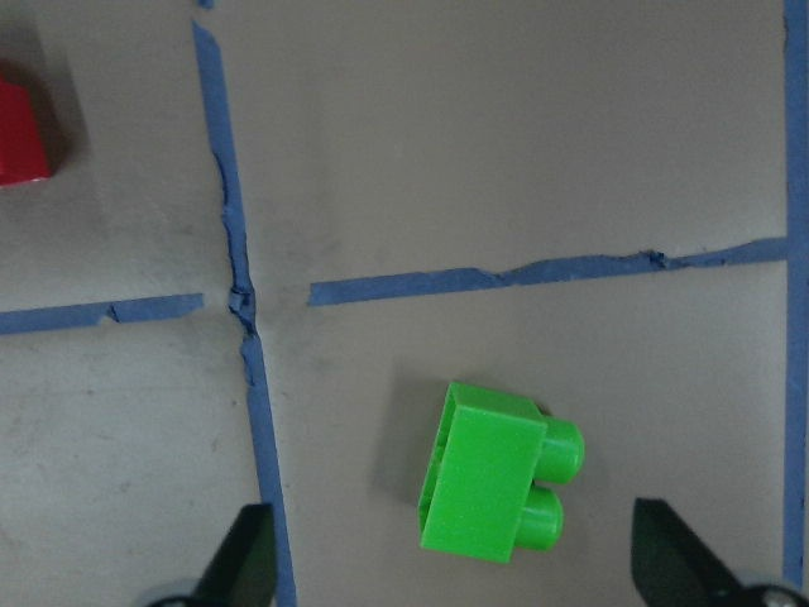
Measured from the fingertips in the gripper frame, the red block at 23,163 lies 16.1 centimeters to the left, 10.4 centimeters up and 7.9 centimeters forward.
Measured at the fingertips, my distance to the green block at 482,506 is 8.2 centimeters.
